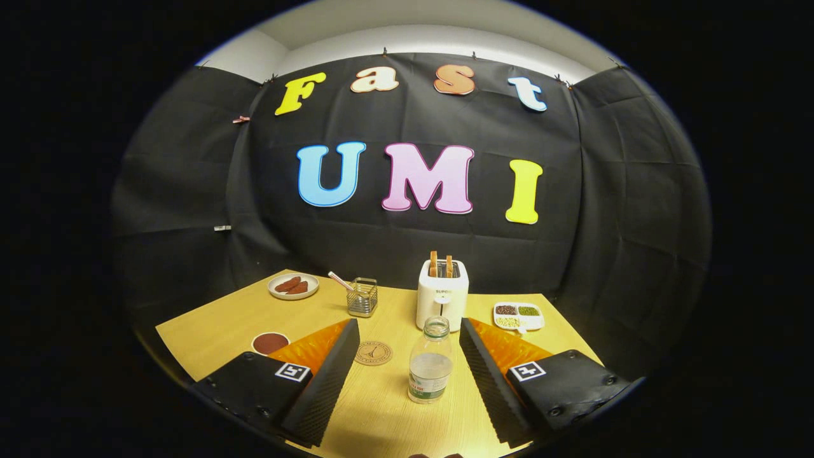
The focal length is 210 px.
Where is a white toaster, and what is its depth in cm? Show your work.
Pixel: (442, 291)
Opposite edges: (417, 292), (467, 297)
Span in the image = sqrt((467 - 417)^2 + (297 - 292)^2) = 50 px
Actual span ≈ 11.8 cm
Distance = focal length * actual span / span in the image = 210 * 11.8 / 50 = 49.6 cm
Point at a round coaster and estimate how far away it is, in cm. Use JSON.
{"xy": [374, 353], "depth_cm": 38.5}
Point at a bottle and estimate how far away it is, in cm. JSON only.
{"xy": [430, 355], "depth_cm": 21.6}
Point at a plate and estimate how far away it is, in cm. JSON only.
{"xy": [281, 278], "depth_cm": 68.2}
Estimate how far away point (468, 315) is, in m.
0.57
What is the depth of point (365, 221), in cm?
78.4
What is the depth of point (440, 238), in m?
0.77
